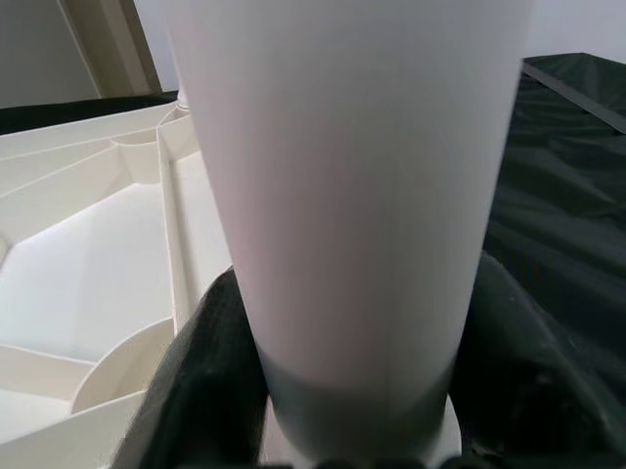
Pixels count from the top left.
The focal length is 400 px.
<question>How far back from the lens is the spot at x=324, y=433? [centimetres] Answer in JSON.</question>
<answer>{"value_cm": 6.5}</answer>
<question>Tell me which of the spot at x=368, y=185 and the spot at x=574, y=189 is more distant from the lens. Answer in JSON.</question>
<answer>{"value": "spot at x=574, y=189"}</answer>
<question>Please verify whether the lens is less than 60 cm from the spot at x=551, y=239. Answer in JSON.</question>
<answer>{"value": true}</answer>
